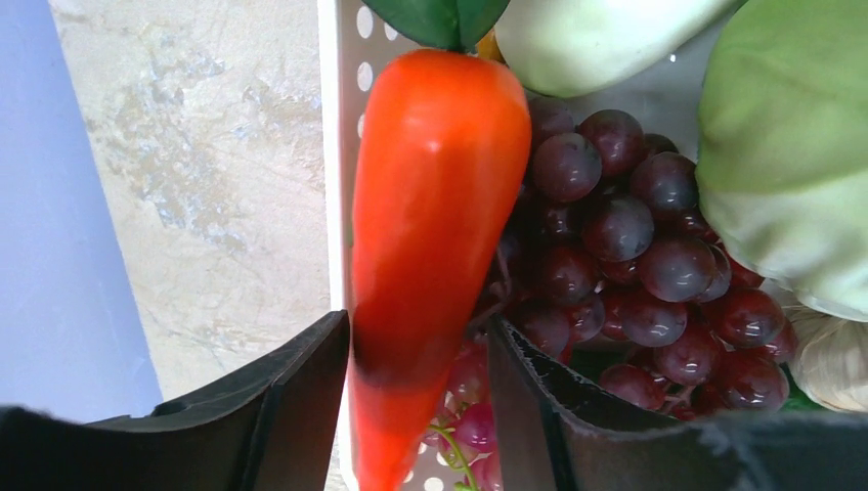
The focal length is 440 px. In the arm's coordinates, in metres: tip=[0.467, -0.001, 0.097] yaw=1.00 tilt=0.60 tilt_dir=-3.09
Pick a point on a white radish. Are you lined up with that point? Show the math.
White radish: at (594, 36)
Where the gripper would land if it went straight down: (418, 320)
Error right in the picture ≈ 0.044 m
Error up in the picture ≈ 0.087 m
Picture right, in the arm's axes = (cos(yaw), sin(yaw)) = (cos(1.00), sin(1.00)) = (0.540, 0.841)
Picture up, in the arm's axes = (-sin(yaw), cos(yaw)) = (-0.841, 0.540)
Move = error right · picture right + error up · picture up = 0.044 · (0.540, 0.841) + 0.087 · (-0.841, 0.540) = (-0.049, 0.084) m
Goal = tip + move = (0.467, -0.001) + (-0.049, 0.084) = (0.418, 0.083) m
Length of the move = √((-0.049)² + 0.084²) = 0.097 m
Lined up (within 0.02 m)? 0.097 ≥ 0.02, so no
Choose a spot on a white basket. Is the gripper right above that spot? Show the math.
White basket: at (336, 153)
Where the gripper would land if it went straight down: (418, 320)
Error right in the picture ≈ -0.023 m
Error up in the picture ≈ 0.054 m
Picture right, in the arm's axes = (cos(yaw), sin(yaw)) = (cos(1.00), sin(1.00)) = (0.540, 0.841)
Picture up, in the arm's axes = (-sin(yaw), cos(yaw)) = (-0.841, 0.540)
Move = error right · picture right + error up · picture up = -0.023 · (0.540, 0.841) + 0.054 · (-0.841, 0.540) = (-0.058, 0.010) m
Goal = tip + move = (0.467, -0.001) + (-0.058, 0.010) = (0.409, 0.009) m
Length of the move = √((-0.058)² + 0.010²) = 0.059 m
Lined up (within 0.02 m)? 0.059 ≥ 0.02, so no
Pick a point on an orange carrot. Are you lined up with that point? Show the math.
Orange carrot: at (435, 205)
Where the gripper would land if it went straight down: (418, 320)
Error right in the picture ≈ 0.018 m
Error up in the picture ≈ 0.050 m
Picture right, in the arm's axes = (cos(yaw), sin(yaw)) = (cos(1.00), sin(1.00)) = (0.540, 0.841)
Picture up, in the arm's axes = (-sin(yaw), cos(yaw)) = (-0.841, 0.540)
Move = error right · picture right + error up · picture up = 0.018 · (0.540, 0.841) + 0.050 · (-0.841, 0.540) = (-0.032, 0.042) m
Goal = tip + move = (0.467, -0.001) + (-0.032, 0.042) = (0.435, 0.041) m
Length of the move = √((-0.032)² + 0.042²) = 0.053 m
Lined up (within 0.02 m)? 0.053 ≥ 0.02, so no
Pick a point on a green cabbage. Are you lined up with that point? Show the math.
Green cabbage: at (798, 153)
Where the gripper would land if it went straight down: (418, 320)
Error right in the picture ≈ 0.090 m
Error up in the picture ≈ 0.062 m
Picture right, in the arm's axes = (cos(yaw), sin(yaw)) = (cos(1.00), sin(1.00)) = (0.540, 0.841)
Picture up, in the arm's axes = (-sin(yaw), cos(yaw)) = (-0.841, 0.540)
Move = error right · picture right + error up · picture up = 0.090 · (0.540, 0.841) + 0.062 · (-0.841, 0.540) = (-0.004, 0.109) m
Goal = tip + move = (0.467, -0.001) + (-0.004, 0.109) = (0.463, 0.108) m
Length of the move = √((-0.004)² + 0.109²) = 0.109 m
Lined up (within 0.02 m)? 0.109 ≥ 0.02, so no
